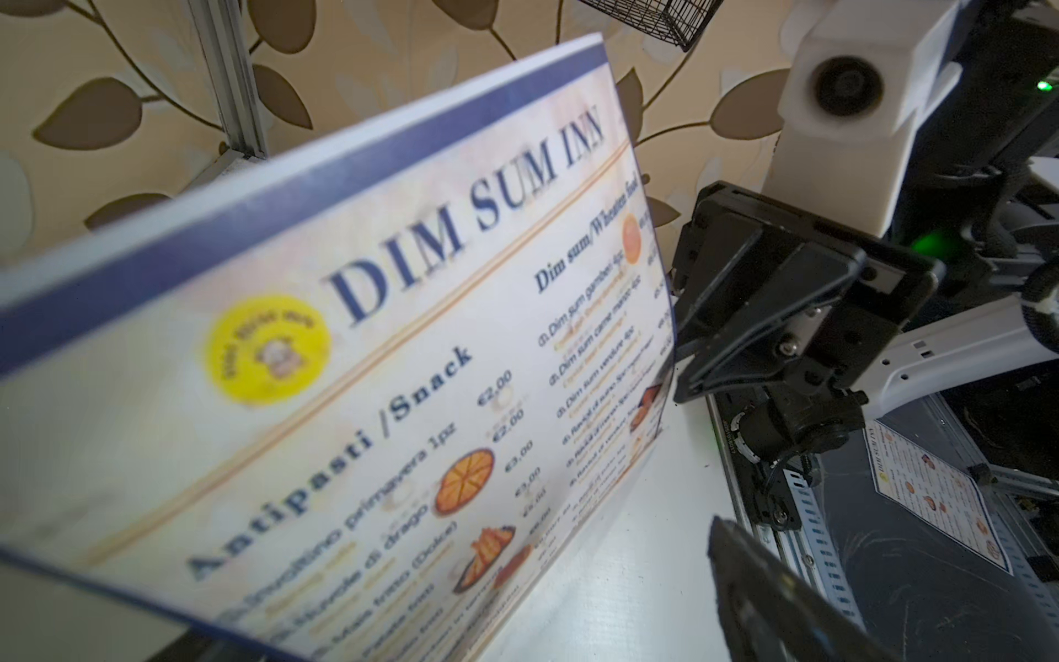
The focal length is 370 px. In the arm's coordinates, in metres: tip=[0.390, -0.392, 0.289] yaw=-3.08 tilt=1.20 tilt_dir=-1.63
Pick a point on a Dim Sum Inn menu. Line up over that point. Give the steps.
Dim Sum Inn menu: pixel (401, 373)
Where the gripper would land: (432, 630)
Error right in the picture ~ -0.035 m
Error up in the picture ~ 0.013 m
Picture right, in the arm's axes = (cos(yaw), sin(yaw)) = (cos(-3.08), sin(-3.08)) = (-0.998, -0.062)
Picture up, in the arm's axes = (-sin(yaw), cos(yaw)) = (0.062, -0.998)
Move = error right * picture right + error up * picture up = -0.035 * (-0.998, -0.062) + 0.013 * (0.062, -0.998) = (0.036, -0.011) m
Goal = tip + move = (0.390, -0.392) + (0.036, -0.011) = (0.426, -0.403) m
Length of the move = sqrt(0.036**2 + (-0.011)**2) = 0.038 m
Lined up before the move (within 0.02 m)? 0.038 >= 0.02, so no
